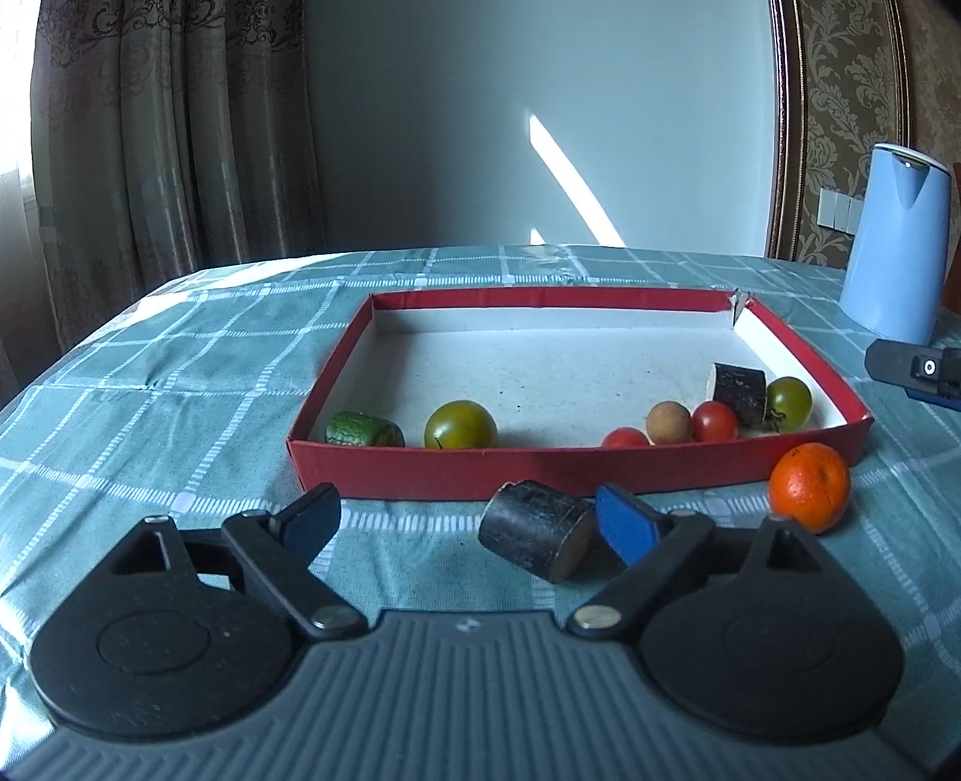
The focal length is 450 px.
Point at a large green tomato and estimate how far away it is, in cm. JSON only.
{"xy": [461, 425], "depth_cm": 20.1}
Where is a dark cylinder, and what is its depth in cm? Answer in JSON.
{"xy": [536, 530], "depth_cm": 14.3}
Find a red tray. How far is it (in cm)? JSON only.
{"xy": [457, 466], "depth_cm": 18.4}
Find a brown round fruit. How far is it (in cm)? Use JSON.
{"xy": [668, 422], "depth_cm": 21.0}
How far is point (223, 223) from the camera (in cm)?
86.0
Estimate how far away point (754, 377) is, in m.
0.220
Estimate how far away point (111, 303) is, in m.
0.679
